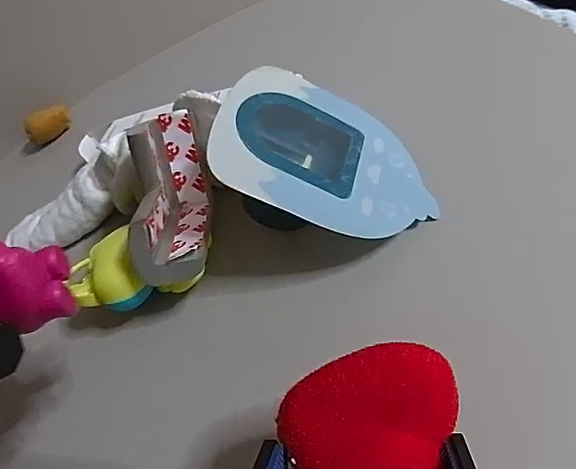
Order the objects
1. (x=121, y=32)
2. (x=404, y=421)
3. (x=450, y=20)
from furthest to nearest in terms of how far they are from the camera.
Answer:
(x=121, y=32) > (x=450, y=20) > (x=404, y=421)

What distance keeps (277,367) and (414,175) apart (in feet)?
0.359

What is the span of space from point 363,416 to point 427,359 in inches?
0.82

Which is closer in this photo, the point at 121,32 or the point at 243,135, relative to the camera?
the point at 243,135

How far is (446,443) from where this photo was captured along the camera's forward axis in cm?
9.9

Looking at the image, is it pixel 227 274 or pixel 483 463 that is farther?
pixel 227 274

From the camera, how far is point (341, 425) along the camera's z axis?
0.106 m

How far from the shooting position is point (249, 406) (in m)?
0.187

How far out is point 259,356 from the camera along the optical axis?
0.660 ft

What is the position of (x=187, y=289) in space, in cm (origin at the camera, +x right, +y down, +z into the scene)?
(-5.0, 2.6, 24.0)

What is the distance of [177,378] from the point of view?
0.682ft

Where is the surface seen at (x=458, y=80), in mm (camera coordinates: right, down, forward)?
(103, -101, 287)

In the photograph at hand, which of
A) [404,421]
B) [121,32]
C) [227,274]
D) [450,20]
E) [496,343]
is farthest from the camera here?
[121,32]

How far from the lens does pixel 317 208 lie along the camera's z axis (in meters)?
0.192

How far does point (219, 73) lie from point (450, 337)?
0.296 meters

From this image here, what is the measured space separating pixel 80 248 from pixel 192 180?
0.108 metres

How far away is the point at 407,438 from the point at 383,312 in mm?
97

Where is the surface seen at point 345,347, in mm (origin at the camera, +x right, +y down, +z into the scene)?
(23, 45, 191)

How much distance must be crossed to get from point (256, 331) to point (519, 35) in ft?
0.911

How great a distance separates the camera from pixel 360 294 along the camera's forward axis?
20.5cm

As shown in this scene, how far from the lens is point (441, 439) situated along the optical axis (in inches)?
3.95

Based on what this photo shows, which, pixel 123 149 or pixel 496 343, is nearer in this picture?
pixel 496 343

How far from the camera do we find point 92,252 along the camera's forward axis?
0.235 meters
